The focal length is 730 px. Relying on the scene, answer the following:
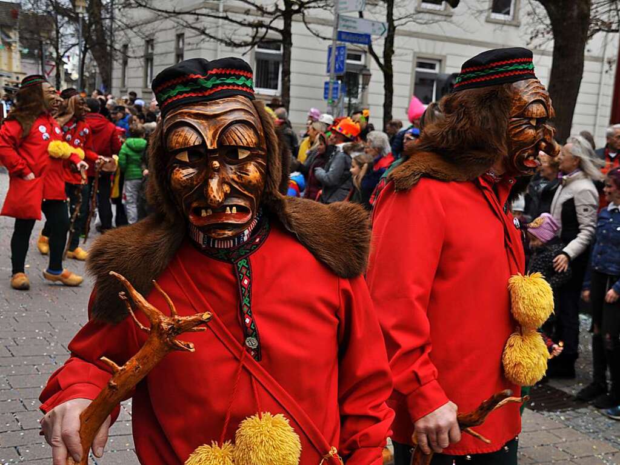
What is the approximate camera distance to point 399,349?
2.39 metres

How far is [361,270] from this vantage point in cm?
201

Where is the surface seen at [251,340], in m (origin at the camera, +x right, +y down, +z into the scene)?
(-0.15, 0.27, 1.85)

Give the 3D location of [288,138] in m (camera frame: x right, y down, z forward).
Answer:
(-0.07, -0.29, 2.24)

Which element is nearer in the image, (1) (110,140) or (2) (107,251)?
(2) (107,251)

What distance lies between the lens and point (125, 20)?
32438 mm

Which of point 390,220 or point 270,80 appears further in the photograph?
point 270,80

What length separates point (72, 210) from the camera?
10.4 meters

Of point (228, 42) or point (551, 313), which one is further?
point (228, 42)

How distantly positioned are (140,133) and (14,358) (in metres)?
6.45

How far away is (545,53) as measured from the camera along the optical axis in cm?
2659

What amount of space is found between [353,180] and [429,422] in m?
6.05

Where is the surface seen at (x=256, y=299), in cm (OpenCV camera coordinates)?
(-14, 17, 188)

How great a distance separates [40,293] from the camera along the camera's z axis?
7.36 meters

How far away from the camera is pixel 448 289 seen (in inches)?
99.9

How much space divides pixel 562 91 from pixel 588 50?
50.6 feet

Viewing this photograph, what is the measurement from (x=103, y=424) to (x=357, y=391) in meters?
0.68

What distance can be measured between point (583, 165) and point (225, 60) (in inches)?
198

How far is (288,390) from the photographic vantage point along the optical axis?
188cm

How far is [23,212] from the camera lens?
23.5 ft

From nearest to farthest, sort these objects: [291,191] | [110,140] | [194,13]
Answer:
1. [291,191]
2. [110,140]
3. [194,13]

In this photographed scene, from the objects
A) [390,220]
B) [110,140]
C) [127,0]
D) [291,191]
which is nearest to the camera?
[390,220]

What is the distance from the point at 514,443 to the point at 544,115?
1225 millimetres
